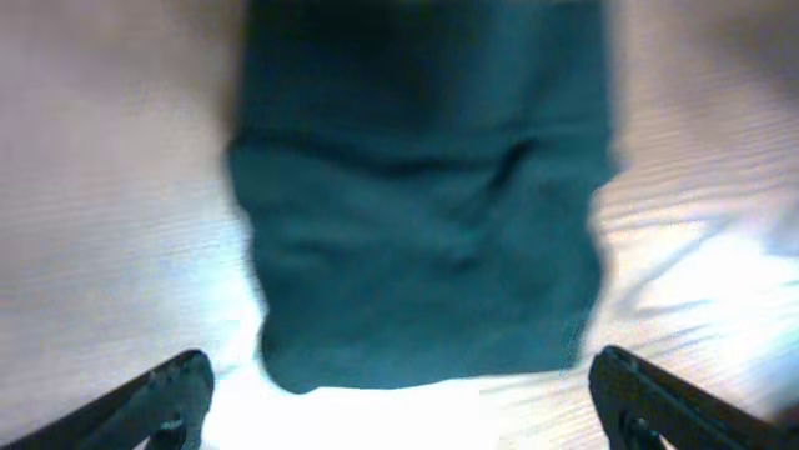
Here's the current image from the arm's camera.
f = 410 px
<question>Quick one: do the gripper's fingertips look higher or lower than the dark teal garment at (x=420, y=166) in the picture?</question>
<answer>lower</answer>
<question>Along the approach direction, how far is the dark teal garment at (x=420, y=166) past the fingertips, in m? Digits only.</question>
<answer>0.149</answer>
